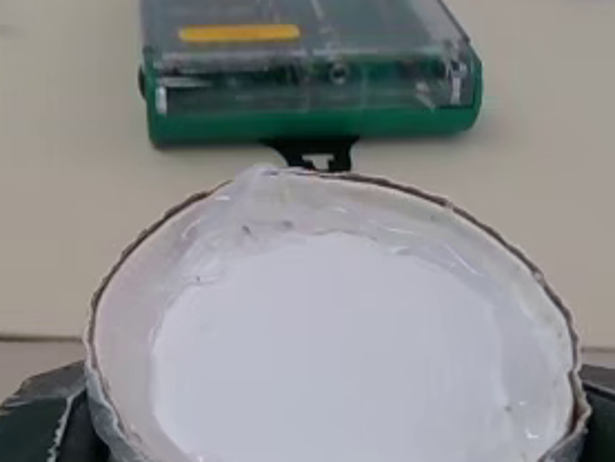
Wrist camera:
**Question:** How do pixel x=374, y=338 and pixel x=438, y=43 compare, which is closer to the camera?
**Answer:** Pixel x=374, y=338 is closest.

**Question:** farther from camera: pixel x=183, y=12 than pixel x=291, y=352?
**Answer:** yes

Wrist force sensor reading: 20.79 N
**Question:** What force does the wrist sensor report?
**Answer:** The wrist sensor reports a force of 20.79 N.

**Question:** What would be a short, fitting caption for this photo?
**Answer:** Round white container near a green case

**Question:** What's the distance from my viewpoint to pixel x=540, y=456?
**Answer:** Pixel x=540, y=456 sits about 7.6 cm away.

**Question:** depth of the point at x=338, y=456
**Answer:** I'd say 7.7 cm.

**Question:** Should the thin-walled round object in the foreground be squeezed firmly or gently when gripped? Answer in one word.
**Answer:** Gently

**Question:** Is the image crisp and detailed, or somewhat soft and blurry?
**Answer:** Somewhat soft and blurry

